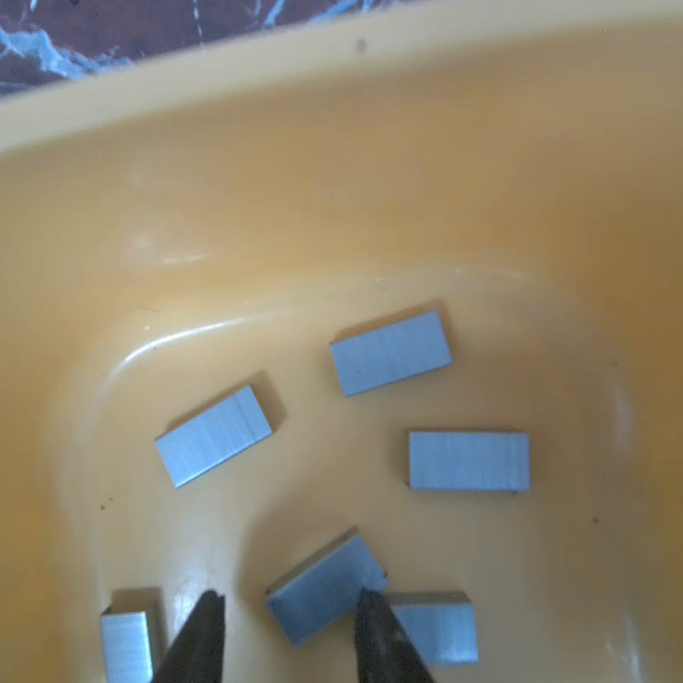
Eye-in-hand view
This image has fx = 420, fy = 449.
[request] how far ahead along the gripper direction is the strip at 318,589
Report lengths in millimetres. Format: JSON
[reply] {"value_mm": 6}
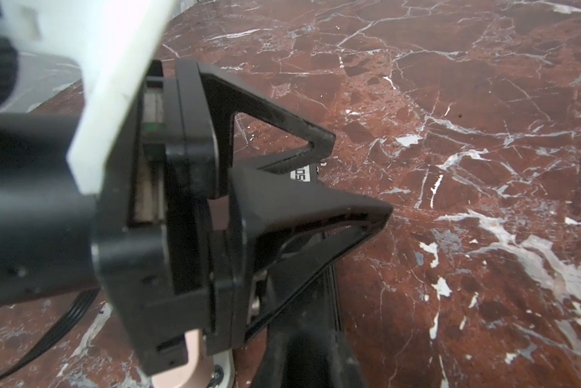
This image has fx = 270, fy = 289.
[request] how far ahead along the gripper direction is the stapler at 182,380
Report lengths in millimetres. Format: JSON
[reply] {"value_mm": 7}
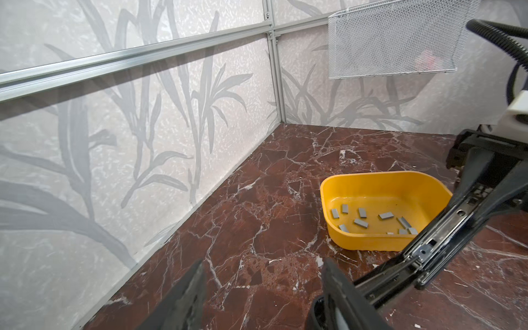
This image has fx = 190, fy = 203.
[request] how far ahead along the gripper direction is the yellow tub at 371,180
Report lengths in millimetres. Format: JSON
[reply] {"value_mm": 321}
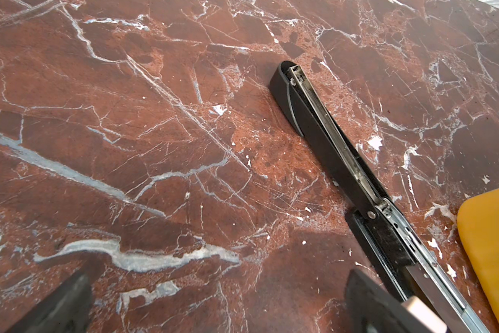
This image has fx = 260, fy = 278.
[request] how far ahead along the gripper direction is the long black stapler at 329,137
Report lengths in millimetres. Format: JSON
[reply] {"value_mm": 136}
